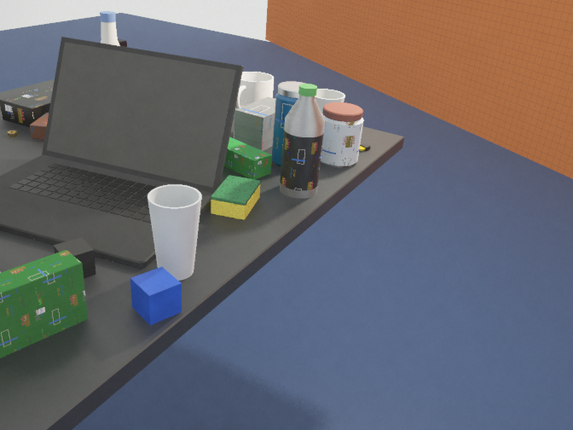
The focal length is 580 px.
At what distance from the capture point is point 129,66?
1.006 metres

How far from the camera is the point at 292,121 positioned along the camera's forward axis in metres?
0.951

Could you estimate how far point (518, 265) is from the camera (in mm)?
2408

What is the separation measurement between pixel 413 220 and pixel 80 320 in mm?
2184

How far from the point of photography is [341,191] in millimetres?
1064

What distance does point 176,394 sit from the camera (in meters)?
1.640

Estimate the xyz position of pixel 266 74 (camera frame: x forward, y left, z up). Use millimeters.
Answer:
(1394, 48, 338)

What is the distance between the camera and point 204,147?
0.974 metres

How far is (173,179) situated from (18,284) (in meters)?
0.423

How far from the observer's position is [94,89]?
1026 millimetres

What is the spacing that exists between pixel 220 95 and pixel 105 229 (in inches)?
11.64

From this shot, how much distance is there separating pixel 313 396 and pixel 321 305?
0.435 m

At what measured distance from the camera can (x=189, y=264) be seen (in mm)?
761

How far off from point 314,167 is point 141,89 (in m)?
0.329

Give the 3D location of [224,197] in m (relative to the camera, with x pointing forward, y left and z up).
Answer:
(0.916, 0.098, 0.028)

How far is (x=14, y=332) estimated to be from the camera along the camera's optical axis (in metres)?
0.614

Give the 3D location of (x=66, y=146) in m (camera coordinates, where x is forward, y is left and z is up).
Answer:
(1.044, 0.400, 0.125)
